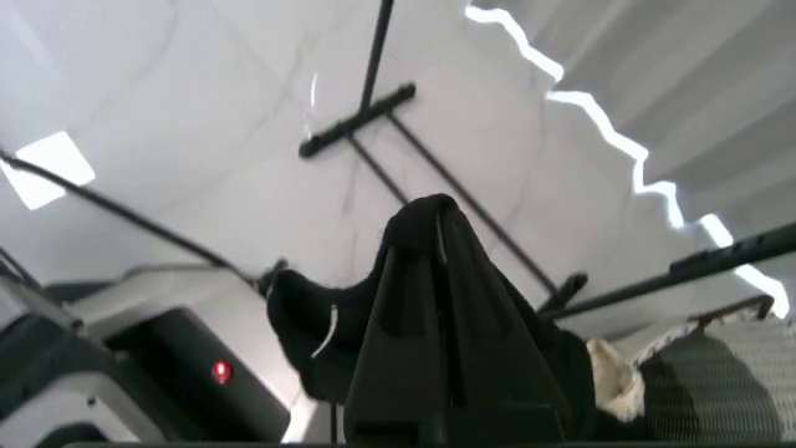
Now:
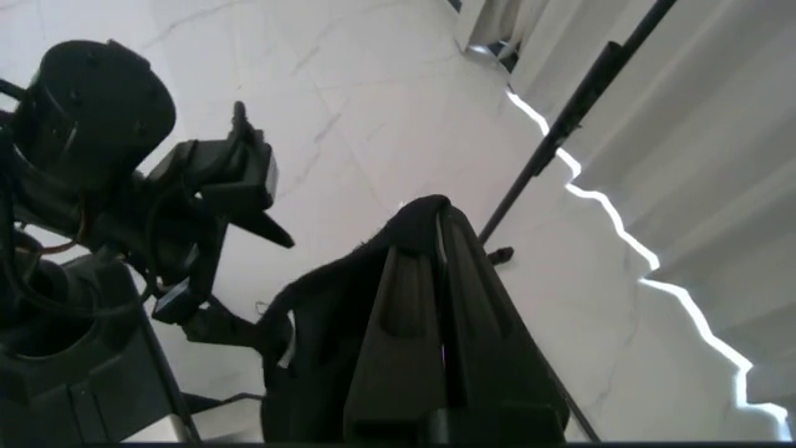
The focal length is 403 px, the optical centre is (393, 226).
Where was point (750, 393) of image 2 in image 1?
[646, 176]
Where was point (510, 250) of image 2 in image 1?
[412, 86]
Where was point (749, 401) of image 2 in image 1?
[645, 183]
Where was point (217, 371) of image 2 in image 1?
[123, 267]
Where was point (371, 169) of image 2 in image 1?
[244, 26]
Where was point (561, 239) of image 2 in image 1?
[465, 68]
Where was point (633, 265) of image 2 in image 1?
[539, 82]
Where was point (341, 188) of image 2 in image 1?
[214, 53]
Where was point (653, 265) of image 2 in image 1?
[557, 77]
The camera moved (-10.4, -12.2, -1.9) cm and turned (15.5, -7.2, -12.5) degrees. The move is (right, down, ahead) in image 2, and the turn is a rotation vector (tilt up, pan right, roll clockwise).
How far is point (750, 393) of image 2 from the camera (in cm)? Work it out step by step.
In image 1: (646, 176)
Lens distortion: too large to triangulate
Depth by eye ≈ 117.2 cm
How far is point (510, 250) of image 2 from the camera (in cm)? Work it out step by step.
In image 1: (412, 86)
Lens distortion: small
With the camera's turn undone = (412, 86) rotated by (-15.5, 7.2, 12.5) degrees = (478, 211)
Shift in y = 211 - 250 = -39 px
Pixels from centre = 211 - 226 = -15 px
Depth = (focal length × move down - pixels from centre × move ahead) / shift = (403 × (-12.2) - (-15) × (-1.9)) / (-39) = (-4916.6 - 28.5) / (-39) = -4945.1 / (-39) = 126.8 cm
